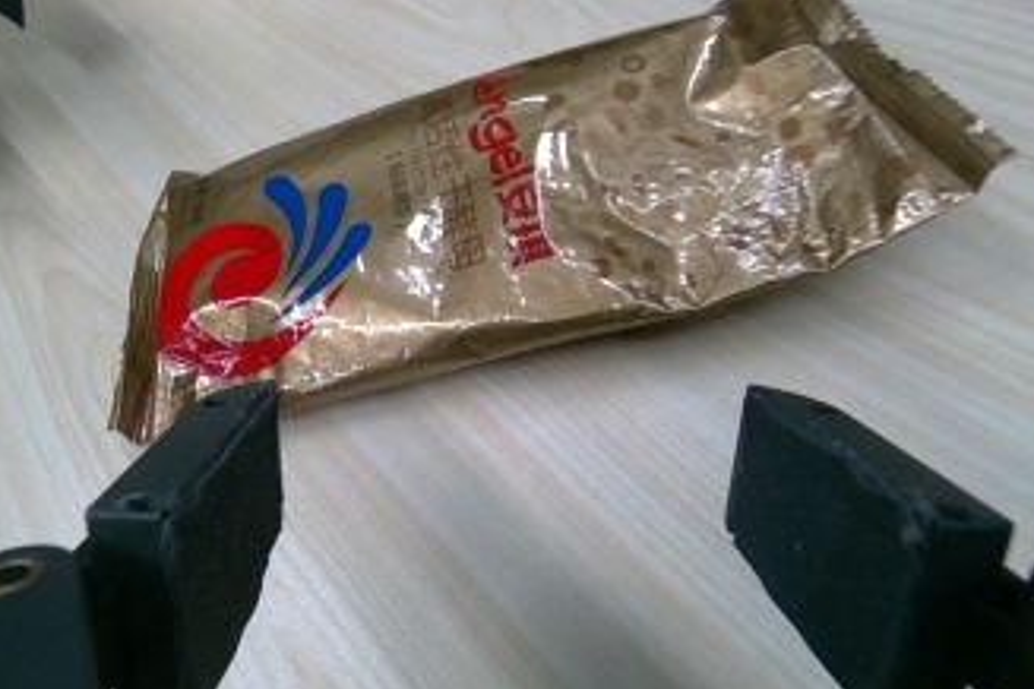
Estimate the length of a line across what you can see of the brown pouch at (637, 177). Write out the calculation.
Physical size ≈ 18.9 cm
Edge pixels: (128, 341), (932, 83)
Size in pixels = √((932 − 128)² + (341 − 83)²) = 844 px
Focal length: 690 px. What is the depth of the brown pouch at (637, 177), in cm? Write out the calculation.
Depth = focal length × physical size / size in pixels = 690 × 18.9 / 844 = 15.5 cm
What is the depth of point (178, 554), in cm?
6.5
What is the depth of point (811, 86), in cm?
15.2
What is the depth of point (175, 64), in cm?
26.7
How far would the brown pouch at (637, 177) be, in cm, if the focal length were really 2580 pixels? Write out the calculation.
Depth = focal length × physical size / size in pixels = 2580 × 18.9 / 844 = 57.8 cm
